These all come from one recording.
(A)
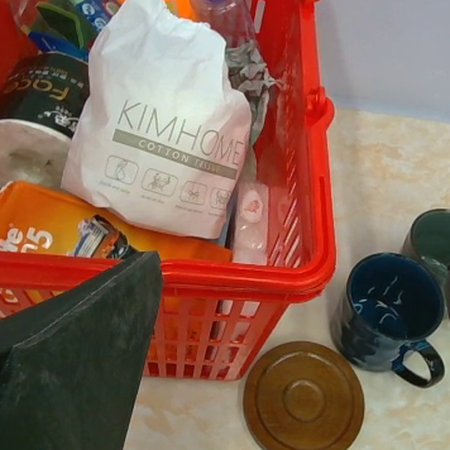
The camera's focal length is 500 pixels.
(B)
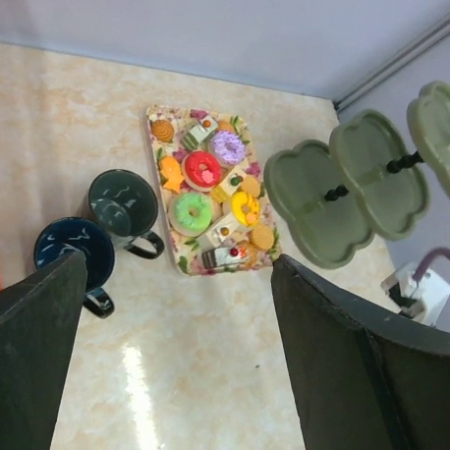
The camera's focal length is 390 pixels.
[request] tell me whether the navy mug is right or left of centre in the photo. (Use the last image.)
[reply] left
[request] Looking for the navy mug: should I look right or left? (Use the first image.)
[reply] right
